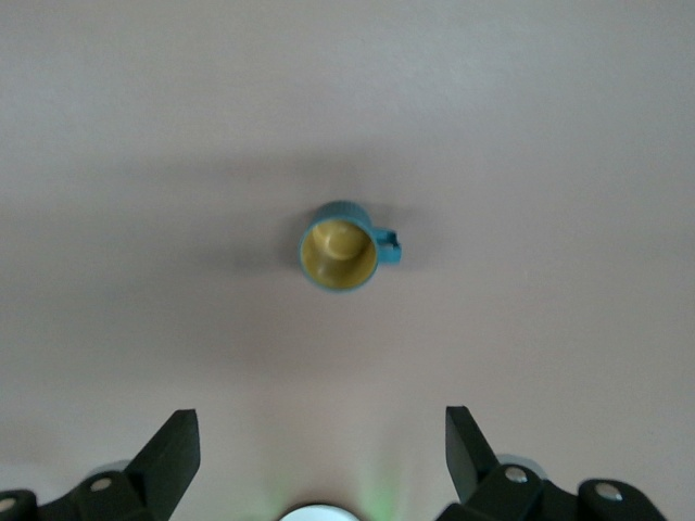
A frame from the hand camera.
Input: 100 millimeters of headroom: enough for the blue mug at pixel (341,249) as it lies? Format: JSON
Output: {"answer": true}
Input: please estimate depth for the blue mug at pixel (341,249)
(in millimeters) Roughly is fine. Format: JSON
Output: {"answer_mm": 521}
